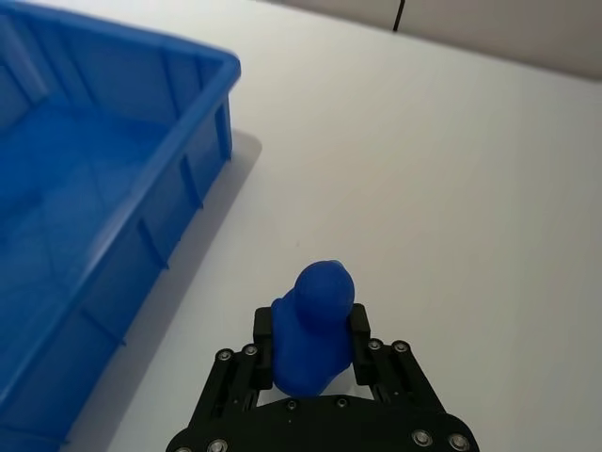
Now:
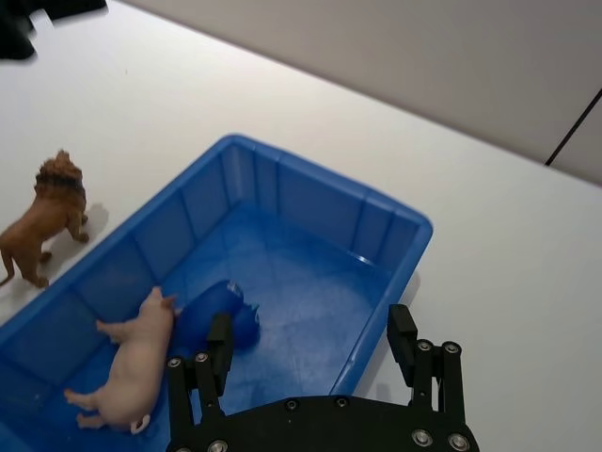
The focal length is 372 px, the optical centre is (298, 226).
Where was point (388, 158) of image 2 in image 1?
[228, 41]
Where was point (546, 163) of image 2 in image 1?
[394, 29]
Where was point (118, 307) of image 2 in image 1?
out of view
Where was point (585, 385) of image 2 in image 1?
[430, 211]
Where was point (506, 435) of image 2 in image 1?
[354, 269]
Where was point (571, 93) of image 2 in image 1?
out of view
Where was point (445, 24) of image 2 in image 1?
out of view
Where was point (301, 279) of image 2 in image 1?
[125, 165]
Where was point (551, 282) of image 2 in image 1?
[398, 130]
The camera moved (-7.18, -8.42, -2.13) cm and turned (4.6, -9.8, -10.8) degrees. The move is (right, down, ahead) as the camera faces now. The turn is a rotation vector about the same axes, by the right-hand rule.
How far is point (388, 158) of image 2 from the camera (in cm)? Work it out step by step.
Match in image 1: (228, 41)
Lens distortion: small
Without the rotation = (228, 41) rotated by (-4.6, 9.8, 10.8) degrees = (325, 75)
Shift in y = 75 - 158 = -83 px
Pixels from centre = 75 - 226 = -151 px
Depth = (focal length × move down - pixels from centre × move ahead) / shift = (372 × (-8.42) - (-151) × (-2.13)) / (-83) = (-3132.24 - 321.63) / (-83) = -3453.87 / (-83) = 41.6 cm
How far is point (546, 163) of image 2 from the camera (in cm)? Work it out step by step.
Match in image 1: (394, 29)
Lens distortion: small
Without the rotation = (394, 29) rotated by (-4.6, 9.8, 10.8) degrees = (495, 82)
Shift in y = 82 - 163 = -81 px
Pixels from centre = 82 - 226 = -144 px
Depth = (focal length × move down - pixels from centre × move ahead) / shift = (372 × (-8.42) - (-144) × (-2.13)) / (-81) = (-3132.24 - 306.72) / (-81) = -3438.96 / (-81) = 42.5 cm
